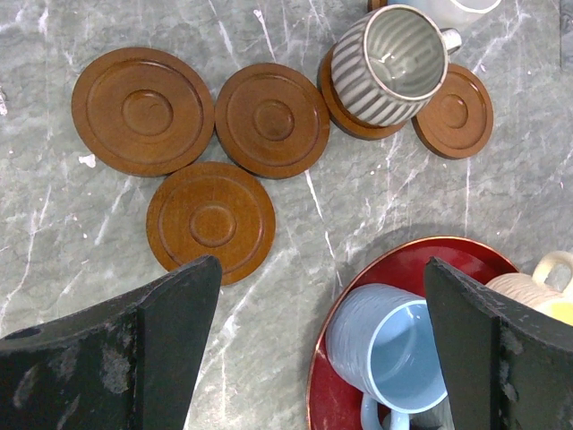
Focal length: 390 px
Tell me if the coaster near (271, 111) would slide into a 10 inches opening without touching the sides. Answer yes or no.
yes
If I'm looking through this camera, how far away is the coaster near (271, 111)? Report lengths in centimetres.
36.6 centimetres
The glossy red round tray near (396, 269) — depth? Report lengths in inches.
15.9 inches
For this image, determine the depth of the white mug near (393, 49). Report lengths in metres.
0.375 metres
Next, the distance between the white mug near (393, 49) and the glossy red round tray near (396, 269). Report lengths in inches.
8.6 inches
